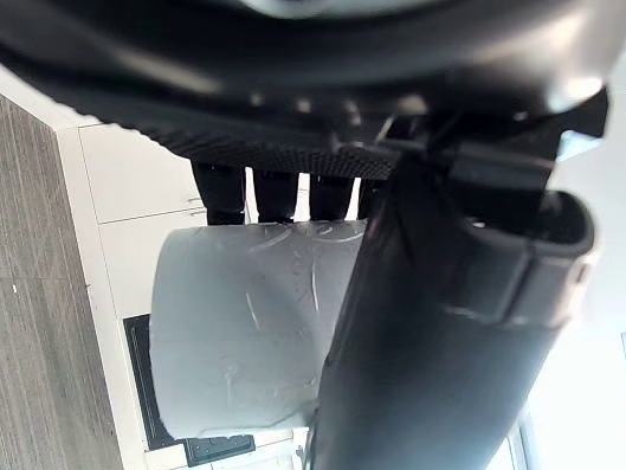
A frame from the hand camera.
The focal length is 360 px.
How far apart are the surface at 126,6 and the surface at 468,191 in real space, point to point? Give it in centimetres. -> 4.9 cm
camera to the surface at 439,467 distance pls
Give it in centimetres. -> 6.5 cm
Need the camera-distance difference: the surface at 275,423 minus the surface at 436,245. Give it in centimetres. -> 3.6 cm
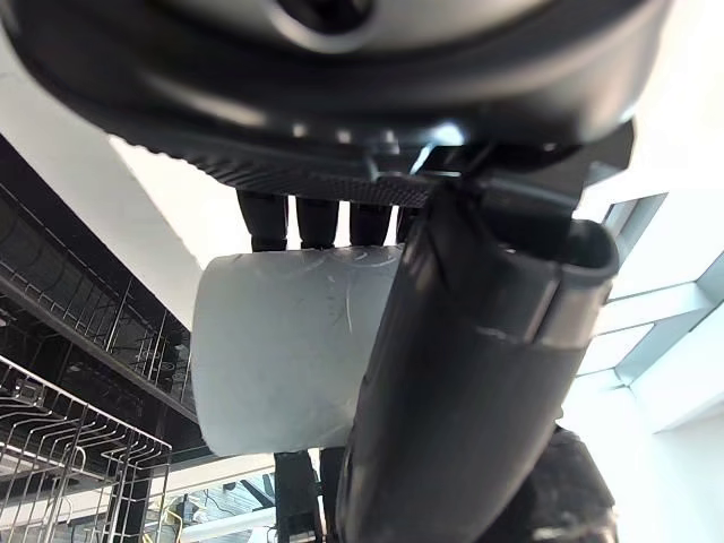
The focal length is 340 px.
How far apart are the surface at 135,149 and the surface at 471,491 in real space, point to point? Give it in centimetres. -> 23.7 cm
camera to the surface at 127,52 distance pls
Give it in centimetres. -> 4.1 cm
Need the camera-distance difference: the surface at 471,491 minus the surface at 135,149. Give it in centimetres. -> -13.6 cm
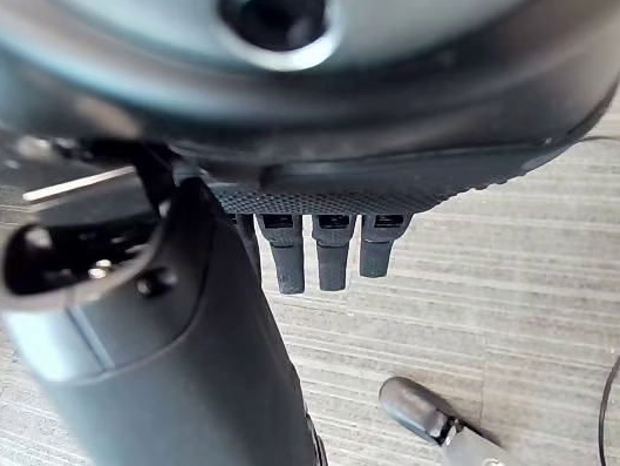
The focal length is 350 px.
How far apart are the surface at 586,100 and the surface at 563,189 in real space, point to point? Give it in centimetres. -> 69.3 cm
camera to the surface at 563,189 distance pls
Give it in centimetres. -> 62.0 cm
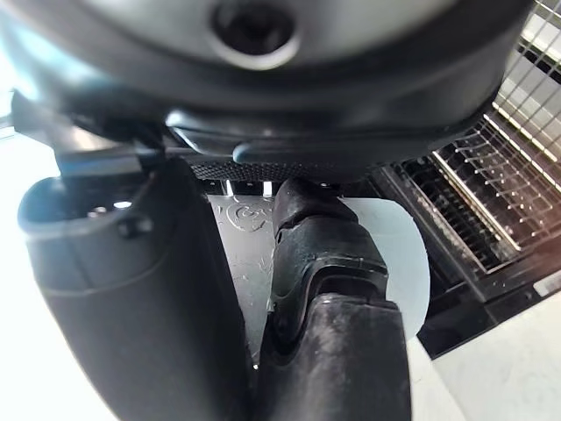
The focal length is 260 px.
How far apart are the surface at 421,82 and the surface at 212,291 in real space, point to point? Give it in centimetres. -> 6.0 cm
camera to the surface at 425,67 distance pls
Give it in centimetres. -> 4.6 cm
